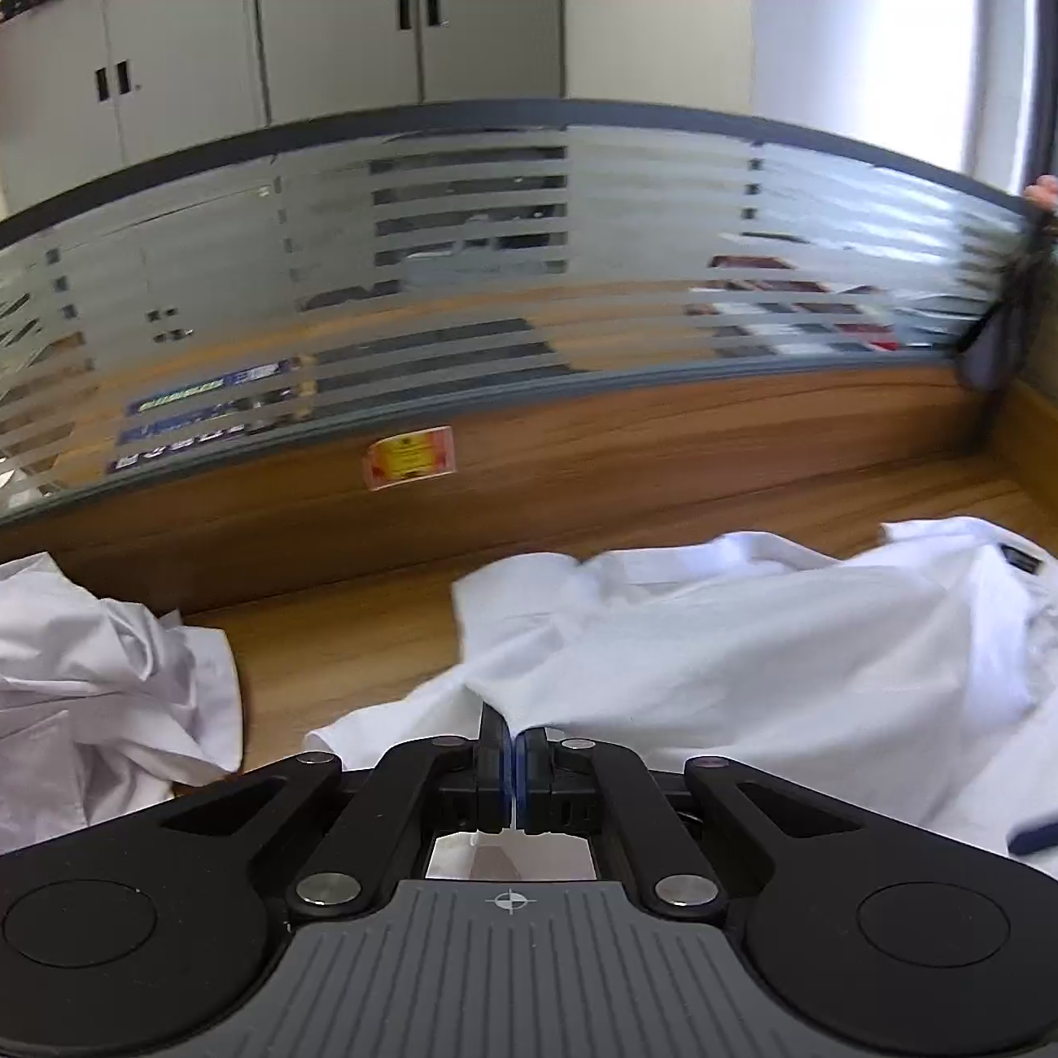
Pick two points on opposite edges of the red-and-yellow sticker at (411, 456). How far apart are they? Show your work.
Real size ≈ 6.6 cm
Edges: (363, 467), (453, 447)
Size in pixels = √((453 - 363)² + (467 - 447)²) = 92 px
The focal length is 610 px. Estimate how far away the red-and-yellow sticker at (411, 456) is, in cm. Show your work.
Depth = focal length × real size / size in pixels = 610 × 6.6 / 92 = 43.8 cm
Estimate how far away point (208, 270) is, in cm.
31.5
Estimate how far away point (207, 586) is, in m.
0.434
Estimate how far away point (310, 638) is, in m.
0.445
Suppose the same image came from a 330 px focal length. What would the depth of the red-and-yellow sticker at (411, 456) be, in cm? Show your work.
Depth = focal length × real size / size in pixels = 330 × 6.6 / 92 = 23.7 cm
